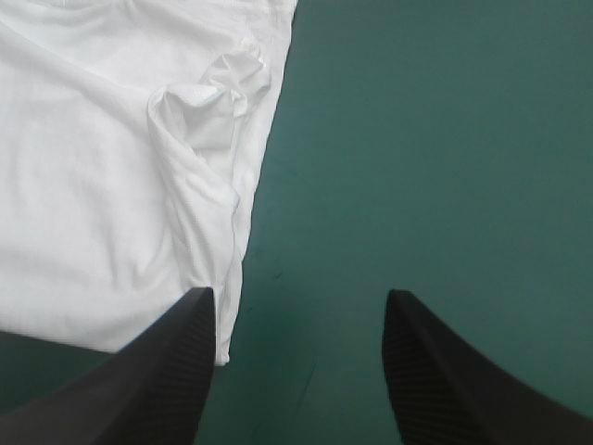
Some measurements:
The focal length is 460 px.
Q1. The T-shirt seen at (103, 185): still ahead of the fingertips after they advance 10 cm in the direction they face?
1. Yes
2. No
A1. 1

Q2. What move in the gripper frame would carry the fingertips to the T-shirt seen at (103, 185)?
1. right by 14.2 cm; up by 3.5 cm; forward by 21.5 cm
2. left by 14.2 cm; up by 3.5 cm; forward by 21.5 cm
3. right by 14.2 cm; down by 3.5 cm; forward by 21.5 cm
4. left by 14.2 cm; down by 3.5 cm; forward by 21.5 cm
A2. 4

